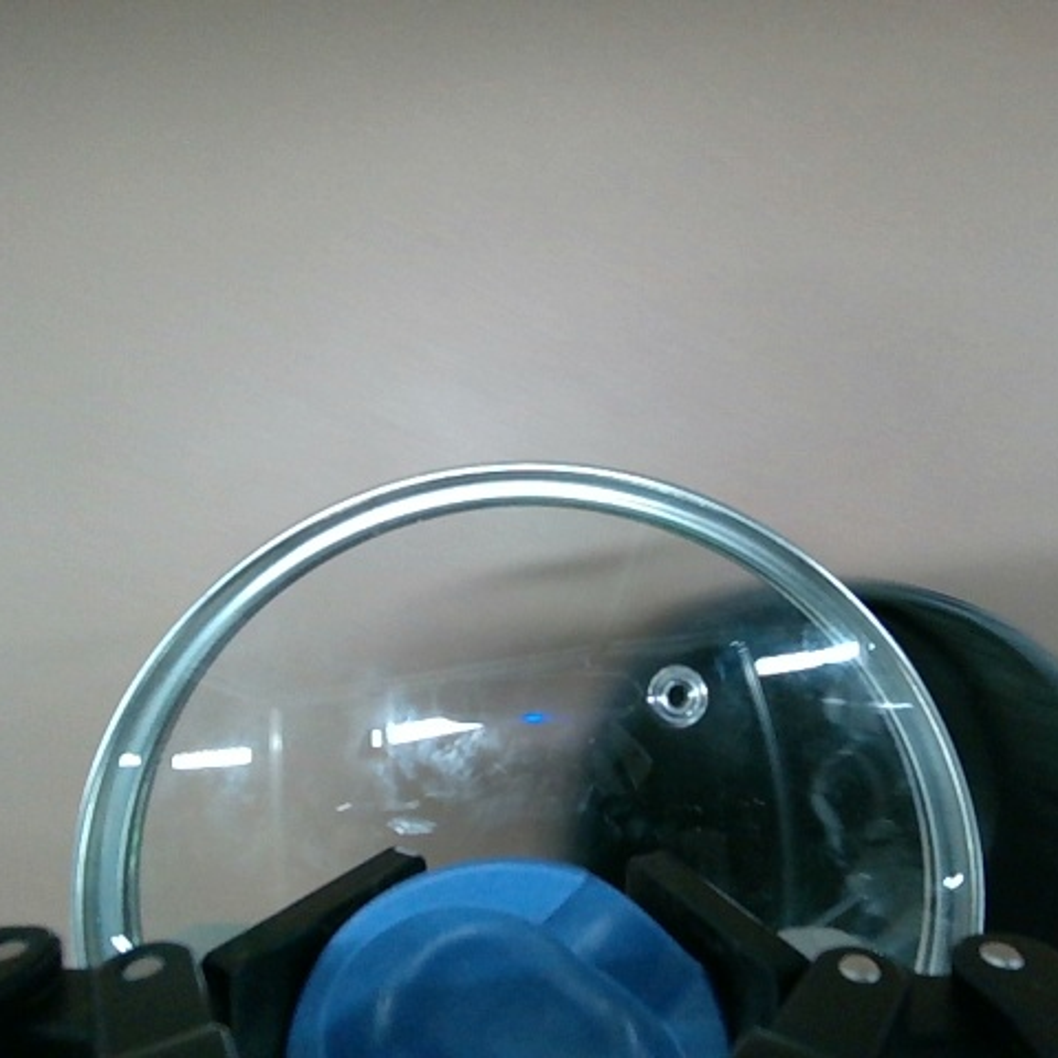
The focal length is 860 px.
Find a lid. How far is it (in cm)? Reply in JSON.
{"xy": [662, 715], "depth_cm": 22.9}
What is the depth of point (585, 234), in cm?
31.5
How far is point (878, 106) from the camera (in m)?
0.313
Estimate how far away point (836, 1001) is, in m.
0.102
